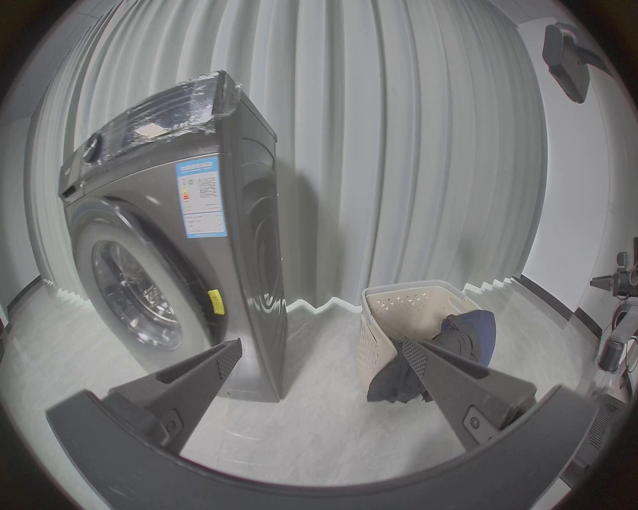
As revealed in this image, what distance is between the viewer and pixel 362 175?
28.10 inches

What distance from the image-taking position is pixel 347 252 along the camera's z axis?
2.921 feet

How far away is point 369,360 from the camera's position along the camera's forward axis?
1.572ft

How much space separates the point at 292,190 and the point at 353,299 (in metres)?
0.669

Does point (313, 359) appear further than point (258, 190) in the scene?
Yes

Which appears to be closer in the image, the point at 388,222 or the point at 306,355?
the point at 306,355

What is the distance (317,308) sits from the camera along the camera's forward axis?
3.129 ft

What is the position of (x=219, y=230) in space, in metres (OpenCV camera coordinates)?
(-0.143, -0.035, 0.227)

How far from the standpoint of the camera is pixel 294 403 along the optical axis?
1.612 feet

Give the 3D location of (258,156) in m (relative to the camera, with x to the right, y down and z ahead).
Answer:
(-0.131, -0.213, 0.332)

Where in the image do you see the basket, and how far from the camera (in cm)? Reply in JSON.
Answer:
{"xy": [399, 319], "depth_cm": 63.9}

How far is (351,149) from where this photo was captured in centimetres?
69.8

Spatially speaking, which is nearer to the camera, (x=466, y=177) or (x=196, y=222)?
(x=196, y=222)

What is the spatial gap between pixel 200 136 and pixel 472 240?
137.8 cm

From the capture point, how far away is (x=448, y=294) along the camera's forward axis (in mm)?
558

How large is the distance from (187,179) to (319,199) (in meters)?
0.562

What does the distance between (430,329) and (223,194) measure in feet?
2.782

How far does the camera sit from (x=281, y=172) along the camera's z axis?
0.675 meters
